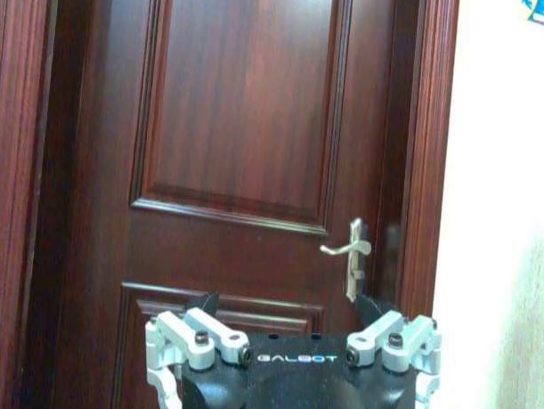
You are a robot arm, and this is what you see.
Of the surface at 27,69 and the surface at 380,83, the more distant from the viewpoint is the surface at 380,83.
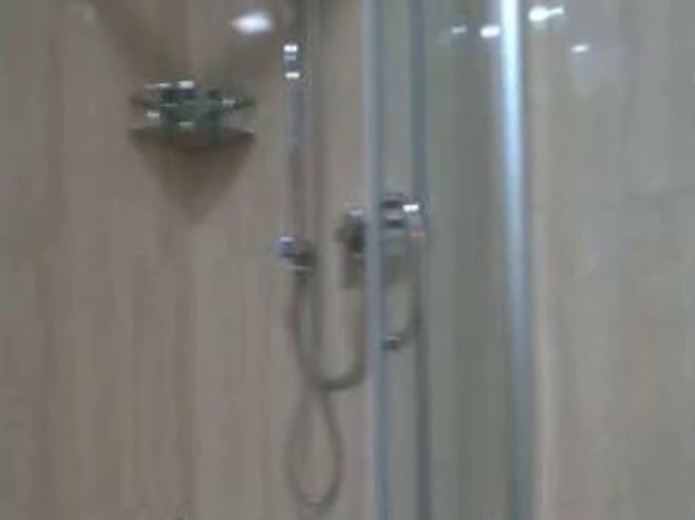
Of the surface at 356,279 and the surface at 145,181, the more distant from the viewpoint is the surface at 145,181.
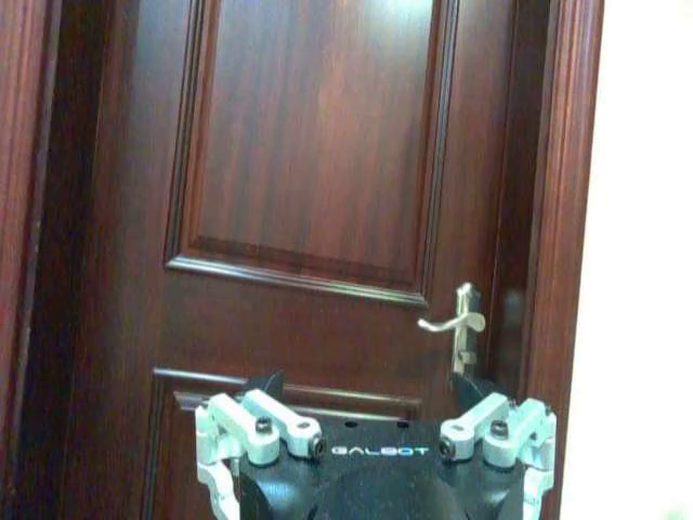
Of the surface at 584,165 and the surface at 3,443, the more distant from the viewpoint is the surface at 584,165.
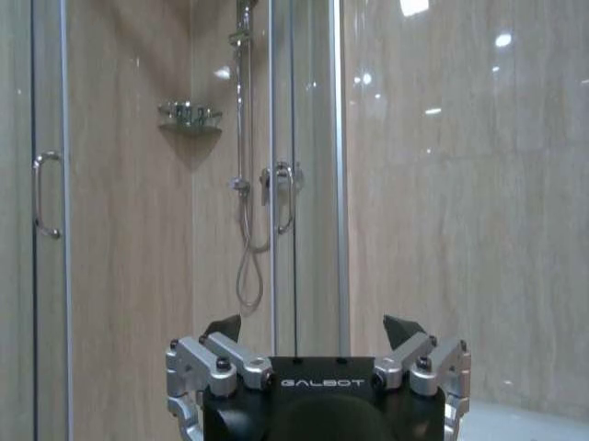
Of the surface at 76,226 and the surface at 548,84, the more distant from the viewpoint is the surface at 76,226.
